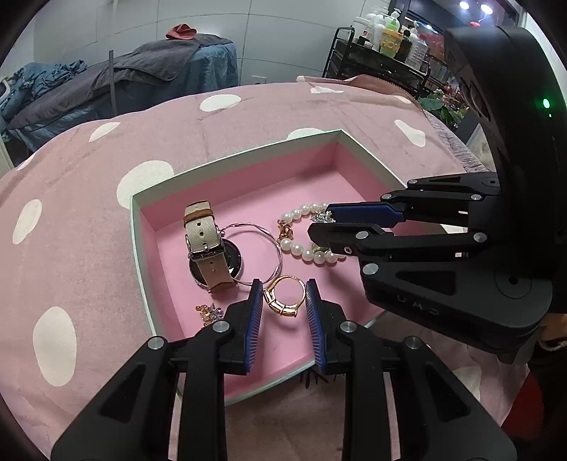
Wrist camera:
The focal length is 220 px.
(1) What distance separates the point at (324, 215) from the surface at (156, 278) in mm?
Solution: 128
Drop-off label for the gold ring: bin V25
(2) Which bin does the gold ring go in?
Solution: The gold ring goes in bin V25.
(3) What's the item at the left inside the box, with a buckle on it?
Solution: It's a wristwatch with a tan strap.
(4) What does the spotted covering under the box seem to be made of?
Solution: Fabric
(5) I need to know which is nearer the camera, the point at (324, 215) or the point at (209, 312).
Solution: point at (209, 312)
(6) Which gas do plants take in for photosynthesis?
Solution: Carbon dioxide
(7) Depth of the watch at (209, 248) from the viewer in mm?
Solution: 109
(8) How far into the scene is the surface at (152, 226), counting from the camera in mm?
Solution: 161
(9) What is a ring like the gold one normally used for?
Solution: It's worn on a finger as jewelry.
